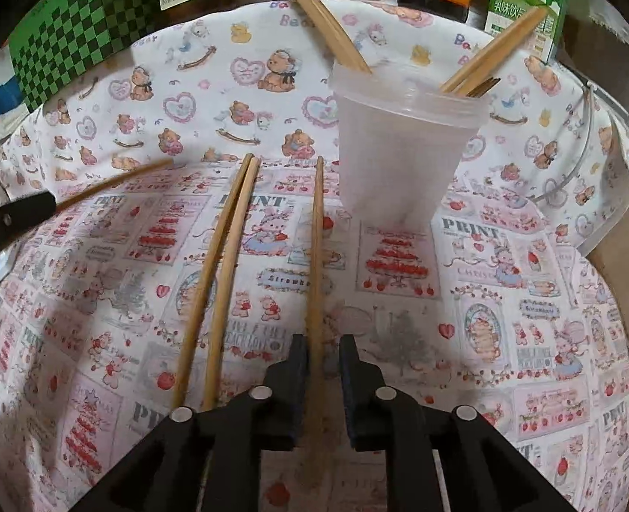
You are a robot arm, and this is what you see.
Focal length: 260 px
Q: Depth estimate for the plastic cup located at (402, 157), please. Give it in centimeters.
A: 12.6 cm or so.
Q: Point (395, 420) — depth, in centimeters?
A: 6.0 cm, roughly.
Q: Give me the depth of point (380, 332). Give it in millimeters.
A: It's roughly 132 mm from the lens.
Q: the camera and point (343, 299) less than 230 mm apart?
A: yes
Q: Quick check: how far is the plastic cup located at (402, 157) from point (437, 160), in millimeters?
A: Estimated: 20 mm.
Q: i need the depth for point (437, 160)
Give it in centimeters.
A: It's roughly 12.5 cm from the lens.
